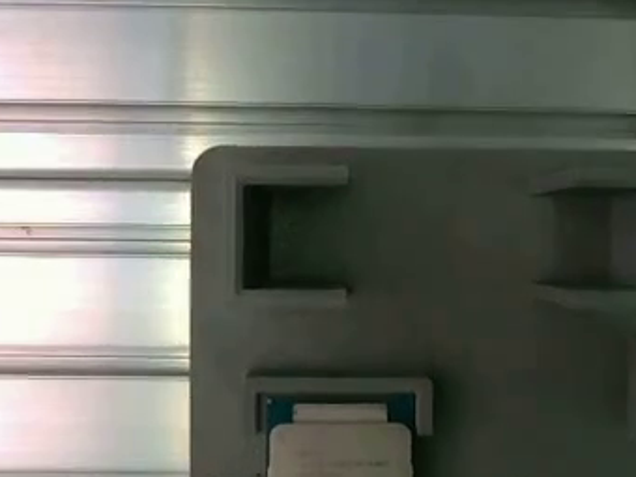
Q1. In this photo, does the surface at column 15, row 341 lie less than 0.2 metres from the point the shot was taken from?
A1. no

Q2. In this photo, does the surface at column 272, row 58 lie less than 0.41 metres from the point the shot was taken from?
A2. yes

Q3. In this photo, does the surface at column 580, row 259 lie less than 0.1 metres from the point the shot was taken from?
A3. no

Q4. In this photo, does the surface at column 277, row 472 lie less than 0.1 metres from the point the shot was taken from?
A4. no

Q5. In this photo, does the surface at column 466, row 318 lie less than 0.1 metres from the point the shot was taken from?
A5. no

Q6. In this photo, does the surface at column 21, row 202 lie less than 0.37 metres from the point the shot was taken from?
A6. yes

